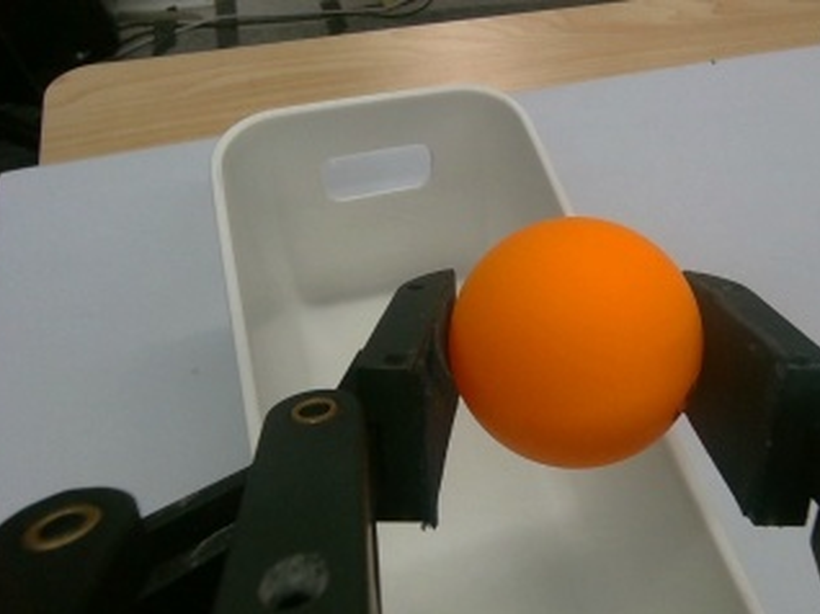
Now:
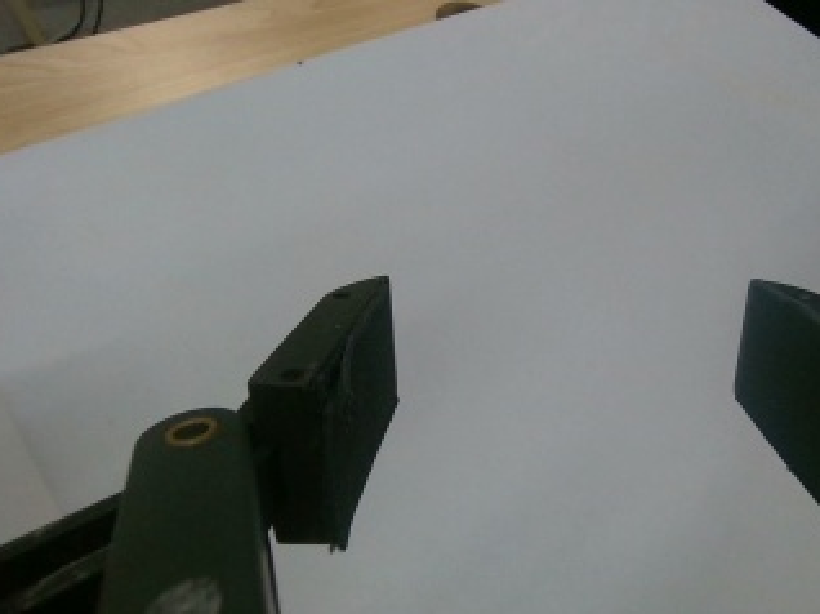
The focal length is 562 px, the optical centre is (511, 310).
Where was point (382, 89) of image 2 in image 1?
[786, 99]
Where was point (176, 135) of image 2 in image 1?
[611, 106]
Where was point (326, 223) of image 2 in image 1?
[729, 210]
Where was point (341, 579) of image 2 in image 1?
[724, 514]
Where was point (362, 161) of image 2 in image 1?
[763, 162]
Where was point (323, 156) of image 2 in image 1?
[730, 150]
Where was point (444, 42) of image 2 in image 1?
out of view
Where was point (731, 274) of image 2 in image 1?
out of view
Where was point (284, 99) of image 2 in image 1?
[699, 92]
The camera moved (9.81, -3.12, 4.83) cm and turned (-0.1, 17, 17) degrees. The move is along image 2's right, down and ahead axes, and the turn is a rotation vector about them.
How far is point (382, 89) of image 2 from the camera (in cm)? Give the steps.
In image 1: (786, 99)
Lens distortion: small
With the camera's turn undone = (786, 99) rotated by (0.1, -17, -17) degrees = (537, 71)
Shift in x = 537 - 382 = 155 px
Pixels from centre = 537 - 511 = 26 px
Depth = (focal length * move right - pixels from centre * move ahead) / shift = (562 * 9.81 - 26 * 4.83) / 155 = (5513.22 - 125.58) / 155 = 5387.64 / 155 = 34.8 cm
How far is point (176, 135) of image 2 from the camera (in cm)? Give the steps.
In image 1: (611, 106)
Lens distortion: small
With the camera's turn undone = (611, 106) rotated by (0.1, -17, -17) degrees = (380, 108)
Shift in x = 380 - 176 = 204 px
Pixels from centre = 380 - 511 = -131 px
Depth = (focal length * move right - pixels from centre * move ahead) / shift = (562 * 9.81 - (-131) * 4.83) / 204 = (5513.22 - (-632.73)) / 204 = 6145.95 / 204 = 30.1 cm
